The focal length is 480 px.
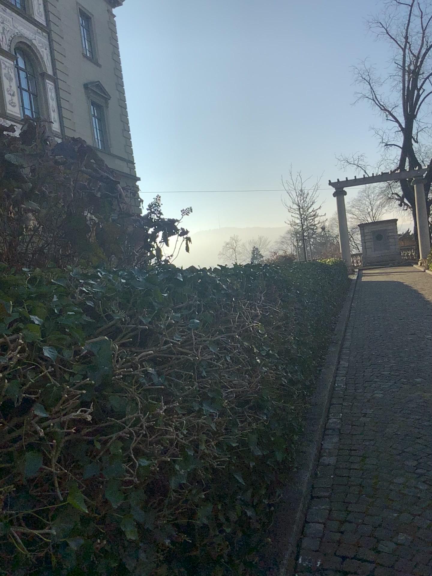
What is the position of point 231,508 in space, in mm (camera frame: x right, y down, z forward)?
(66, 899, 1898)

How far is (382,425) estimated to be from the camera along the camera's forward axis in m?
4.08

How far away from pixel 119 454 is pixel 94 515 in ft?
0.67

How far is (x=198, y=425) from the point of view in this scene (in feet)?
6.12

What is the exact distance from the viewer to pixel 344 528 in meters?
2.69

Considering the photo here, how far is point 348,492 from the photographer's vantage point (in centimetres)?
306

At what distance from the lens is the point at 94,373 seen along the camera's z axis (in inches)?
54.6

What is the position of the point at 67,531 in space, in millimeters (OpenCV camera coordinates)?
(-324, 547, 1050)

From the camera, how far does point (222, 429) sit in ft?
6.90

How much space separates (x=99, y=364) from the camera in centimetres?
140

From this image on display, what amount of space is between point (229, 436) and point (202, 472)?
1.62 ft

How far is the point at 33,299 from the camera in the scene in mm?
1369

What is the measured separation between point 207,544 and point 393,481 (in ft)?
6.24

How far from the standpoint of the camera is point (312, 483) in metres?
3.22

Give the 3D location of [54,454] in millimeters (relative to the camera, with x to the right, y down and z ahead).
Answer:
(-371, 398, 1102)
